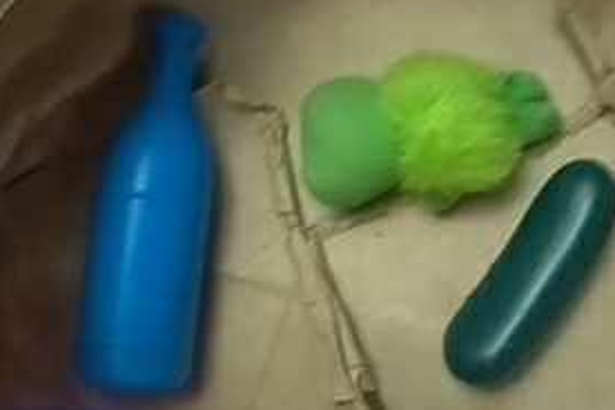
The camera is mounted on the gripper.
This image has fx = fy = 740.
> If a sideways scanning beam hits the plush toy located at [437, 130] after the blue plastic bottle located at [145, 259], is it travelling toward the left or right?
right
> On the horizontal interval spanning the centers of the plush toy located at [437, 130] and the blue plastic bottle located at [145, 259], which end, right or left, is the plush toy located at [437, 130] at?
right
